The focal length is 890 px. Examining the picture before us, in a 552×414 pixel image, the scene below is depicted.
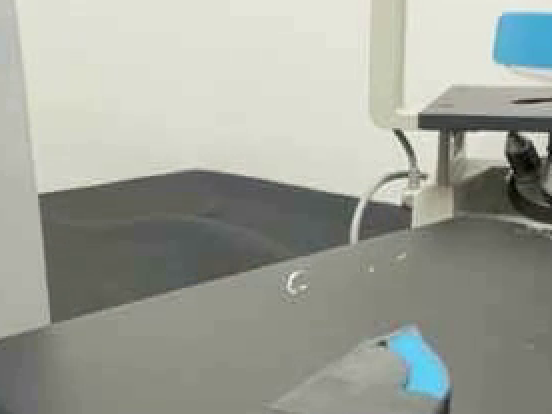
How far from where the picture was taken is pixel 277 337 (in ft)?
1.124

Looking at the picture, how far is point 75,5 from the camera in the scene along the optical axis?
1146 millimetres

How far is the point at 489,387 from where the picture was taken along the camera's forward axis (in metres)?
0.295

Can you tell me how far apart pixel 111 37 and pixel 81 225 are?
12.61 inches

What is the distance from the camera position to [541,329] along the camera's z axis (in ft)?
1.126

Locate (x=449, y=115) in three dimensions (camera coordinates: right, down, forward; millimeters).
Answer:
(111, -59, 576)

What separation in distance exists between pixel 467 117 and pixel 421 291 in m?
0.209

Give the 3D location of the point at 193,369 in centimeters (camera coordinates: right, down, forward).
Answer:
(-2.9, 5.8, 31.4)

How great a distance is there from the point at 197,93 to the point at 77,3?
0.635 ft

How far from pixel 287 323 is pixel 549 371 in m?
0.104

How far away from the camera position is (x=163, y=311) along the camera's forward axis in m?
0.373

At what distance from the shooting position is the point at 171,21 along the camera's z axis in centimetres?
122.8

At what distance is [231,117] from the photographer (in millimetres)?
1205

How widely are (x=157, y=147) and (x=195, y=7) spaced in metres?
0.195

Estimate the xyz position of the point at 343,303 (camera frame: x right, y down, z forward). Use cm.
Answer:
(2.9, 4.1, 38.0)

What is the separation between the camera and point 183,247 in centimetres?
86.8

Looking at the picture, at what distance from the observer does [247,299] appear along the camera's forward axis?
386mm
